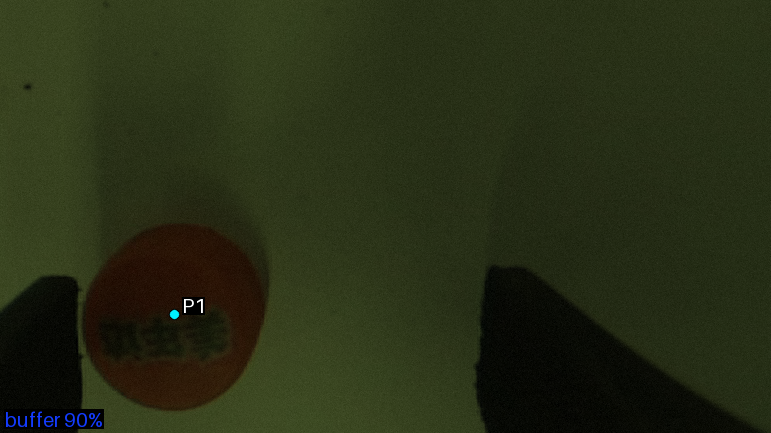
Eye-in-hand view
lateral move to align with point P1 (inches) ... 0.7 left
